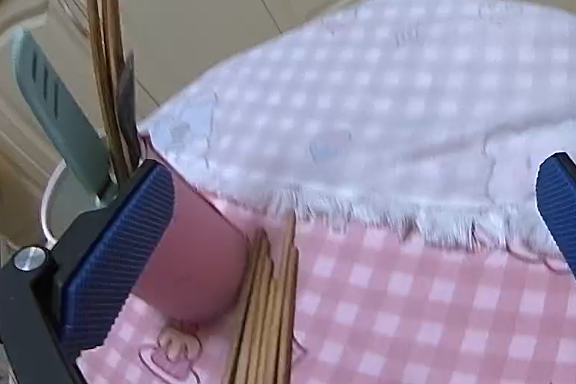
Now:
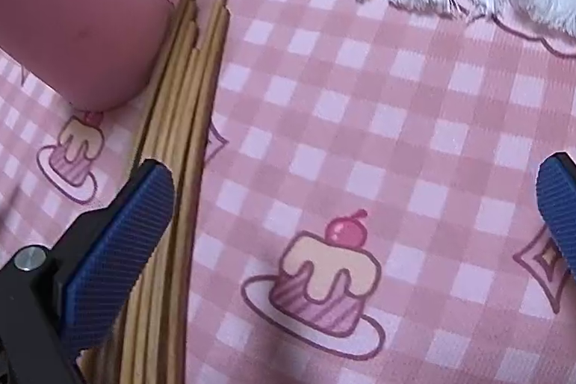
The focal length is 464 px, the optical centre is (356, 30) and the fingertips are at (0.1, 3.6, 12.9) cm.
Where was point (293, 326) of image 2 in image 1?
out of view
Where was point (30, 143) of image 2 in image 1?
[129, 341]
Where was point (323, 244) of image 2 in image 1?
out of view
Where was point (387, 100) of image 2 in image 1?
[428, 317]
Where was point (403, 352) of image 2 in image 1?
out of view
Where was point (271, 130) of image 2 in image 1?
[342, 343]
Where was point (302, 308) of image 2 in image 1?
out of view
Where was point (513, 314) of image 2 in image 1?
out of view
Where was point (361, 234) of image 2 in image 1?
out of view
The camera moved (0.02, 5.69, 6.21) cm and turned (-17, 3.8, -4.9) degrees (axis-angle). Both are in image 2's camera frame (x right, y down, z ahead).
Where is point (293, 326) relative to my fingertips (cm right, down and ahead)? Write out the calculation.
Same point in image 1: out of view, so can't triangulate
Depth ≈ 13.7 cm
Right of the camera ≈ -2.2 cm
Down from the camera ≈ 10.4 cm
Offset = (right, down, depth) − fingertips = (-2.2, 10.4, 13.7) − (0.1, 3.6, 12.9) = (-2.3, 6.8, 0.8) cm
Is that point where the fingertips would close? no
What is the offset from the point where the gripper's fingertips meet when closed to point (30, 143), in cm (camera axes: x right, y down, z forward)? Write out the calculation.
Same point in image 1: (129, 341)
Lens distortion: large, but it has little effect on this depth
With the camera's turn undone = (129, 341) rotated by (17, -3.8, 4.9) degrees = (104, 159)
Shift in x = 104 − 30 = 74 px
Pixels from centre = 104 − 356 = -252 px
Depth = (focal length × move right − pixels from centre × move ahead) ÷ shift = (464 × 0.02 − (-252) × 6.21) ÷ 74 = (9.28 − (-1564.92)) ÷ 74 = 1574.2 ÷ 74 = 21.3 cm
Right of the camera ≈ -18.9 cm
Down from the camera ≈ 6.5 cm
Offset = (right, down, depth) − fingertips = (-18.9, 6.5, 21.3) − (0.1, 3.6, 12.9) = (-19.0, 2.9, 8.4) cm
Is that point where the fingertips would close? no
